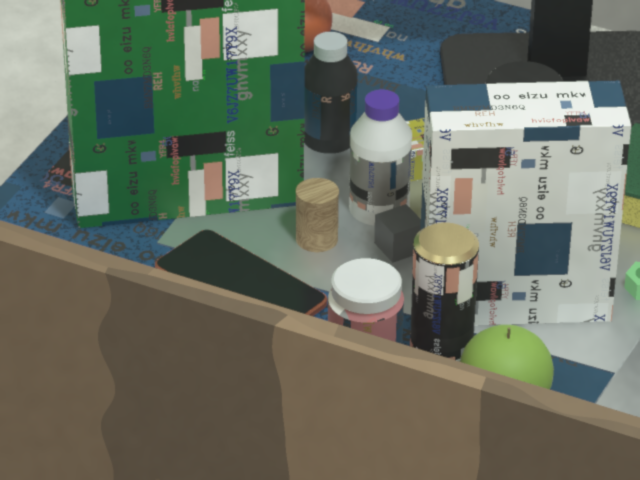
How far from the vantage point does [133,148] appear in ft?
7.556

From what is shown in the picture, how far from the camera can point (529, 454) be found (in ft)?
5.737

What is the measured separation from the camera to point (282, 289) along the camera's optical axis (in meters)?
2.270

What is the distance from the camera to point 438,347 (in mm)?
2163

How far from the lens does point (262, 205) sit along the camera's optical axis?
2.368 m

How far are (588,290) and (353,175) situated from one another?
0.247 m

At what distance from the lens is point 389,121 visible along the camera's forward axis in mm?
2300

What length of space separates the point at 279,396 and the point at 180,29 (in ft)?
1.678

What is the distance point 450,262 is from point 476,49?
49.9cm

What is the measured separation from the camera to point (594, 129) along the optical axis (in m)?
2.123

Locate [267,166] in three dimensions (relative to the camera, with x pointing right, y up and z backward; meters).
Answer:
(-0.047, 0.066, -2.342)

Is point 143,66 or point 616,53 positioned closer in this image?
point 143,66

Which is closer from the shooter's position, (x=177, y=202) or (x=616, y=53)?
(x=177, y=202)

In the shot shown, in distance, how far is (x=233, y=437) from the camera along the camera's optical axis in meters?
1.867

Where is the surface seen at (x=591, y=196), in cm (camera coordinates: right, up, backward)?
(22.4, 3.6, -216.6)

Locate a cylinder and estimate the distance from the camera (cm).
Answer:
(317,214), 229.7 cm

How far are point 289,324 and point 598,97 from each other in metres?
0.476

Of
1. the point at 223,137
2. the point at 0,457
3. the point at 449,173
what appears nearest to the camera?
the point at 0,457

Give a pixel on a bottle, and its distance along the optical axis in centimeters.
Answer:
(329, 95), 239.8 centimeters
